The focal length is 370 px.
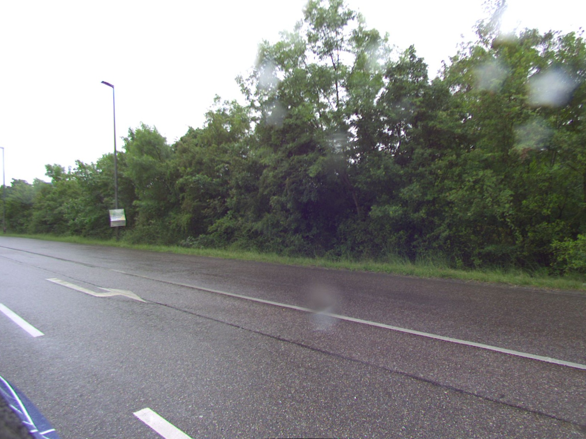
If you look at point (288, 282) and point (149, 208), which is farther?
point (149, 208)

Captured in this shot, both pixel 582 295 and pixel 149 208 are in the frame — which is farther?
pixel 149 208

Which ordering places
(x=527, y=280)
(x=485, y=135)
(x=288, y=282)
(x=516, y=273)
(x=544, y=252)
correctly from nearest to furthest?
(x=527, y=280), (x=516, y=273), (x=544, y=252), (x=485, y=135), (x=288, y=282)

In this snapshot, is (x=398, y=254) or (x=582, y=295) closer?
(x=582, y=295)

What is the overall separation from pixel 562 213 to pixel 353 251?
20.7ft

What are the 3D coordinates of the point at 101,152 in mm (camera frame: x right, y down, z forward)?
(-15384, -5286, 30071)

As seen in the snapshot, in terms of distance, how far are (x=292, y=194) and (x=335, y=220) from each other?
11.2ft

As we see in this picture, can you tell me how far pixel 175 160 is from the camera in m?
22.3

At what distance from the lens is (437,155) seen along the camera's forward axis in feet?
38.7

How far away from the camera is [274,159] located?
478 inches

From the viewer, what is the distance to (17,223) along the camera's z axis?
140 feet

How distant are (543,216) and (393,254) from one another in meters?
4.02

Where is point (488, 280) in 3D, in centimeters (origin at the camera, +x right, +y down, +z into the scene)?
(442, 133, 807)

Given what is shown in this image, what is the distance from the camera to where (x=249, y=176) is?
17.1 meters

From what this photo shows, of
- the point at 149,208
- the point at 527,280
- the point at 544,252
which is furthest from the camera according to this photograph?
the point at 149,208

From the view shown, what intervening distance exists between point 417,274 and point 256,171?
1017 centimetres

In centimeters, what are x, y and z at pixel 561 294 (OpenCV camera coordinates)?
(530, 143, 701)

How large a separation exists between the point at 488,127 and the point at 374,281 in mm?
5019

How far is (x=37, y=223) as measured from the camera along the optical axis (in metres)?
38.5

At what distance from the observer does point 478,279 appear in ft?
27.1

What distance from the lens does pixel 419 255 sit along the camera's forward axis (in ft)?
43.0

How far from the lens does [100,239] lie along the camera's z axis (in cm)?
2826

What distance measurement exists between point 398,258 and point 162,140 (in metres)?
16.7
